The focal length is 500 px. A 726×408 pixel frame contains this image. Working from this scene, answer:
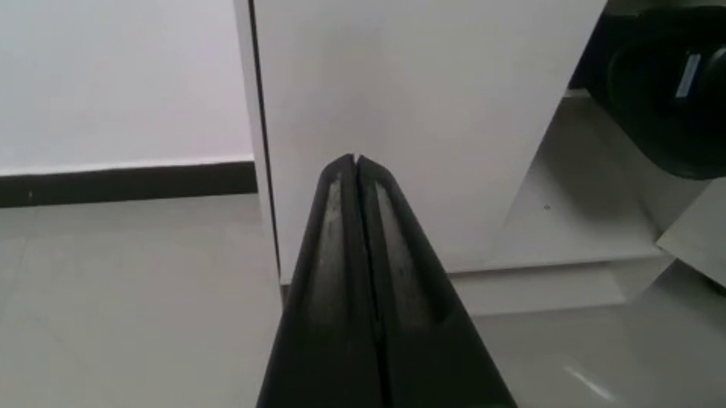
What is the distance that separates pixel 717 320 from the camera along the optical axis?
0.666 metres

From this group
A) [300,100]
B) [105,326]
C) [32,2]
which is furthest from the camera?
[105,326]

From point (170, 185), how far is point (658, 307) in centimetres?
66.2

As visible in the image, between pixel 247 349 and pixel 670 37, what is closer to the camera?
pixel 670 37

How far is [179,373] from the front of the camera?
551 mm

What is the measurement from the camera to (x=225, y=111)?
59.9 cm

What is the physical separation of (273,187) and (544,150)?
1.261 ft

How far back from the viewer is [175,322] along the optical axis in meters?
0.585

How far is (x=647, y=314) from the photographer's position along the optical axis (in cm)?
66.2

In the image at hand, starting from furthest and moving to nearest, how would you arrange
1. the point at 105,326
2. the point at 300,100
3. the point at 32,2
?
the point at 105,326
the point at 32,2
the point at 300,100

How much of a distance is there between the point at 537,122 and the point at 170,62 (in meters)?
0.396

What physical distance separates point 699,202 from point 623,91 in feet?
0.710

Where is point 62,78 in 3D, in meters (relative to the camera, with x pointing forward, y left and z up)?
(0.530, 0.344, 0.144)

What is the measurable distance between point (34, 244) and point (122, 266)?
0.130 metres

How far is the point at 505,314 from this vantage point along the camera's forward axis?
2.108 ft

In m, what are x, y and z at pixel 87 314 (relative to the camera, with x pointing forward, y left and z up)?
(0.579, 0.340, -0.137)

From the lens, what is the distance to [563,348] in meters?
0.623

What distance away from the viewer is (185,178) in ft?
2.158

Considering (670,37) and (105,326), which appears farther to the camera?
(105,326)

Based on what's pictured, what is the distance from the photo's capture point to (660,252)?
0.559 m

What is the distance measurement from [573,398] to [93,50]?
666 millimetres

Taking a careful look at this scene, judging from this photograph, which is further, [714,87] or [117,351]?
[117,351]

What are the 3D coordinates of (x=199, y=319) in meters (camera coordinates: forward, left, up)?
(0.590, 0.201, -0.141)
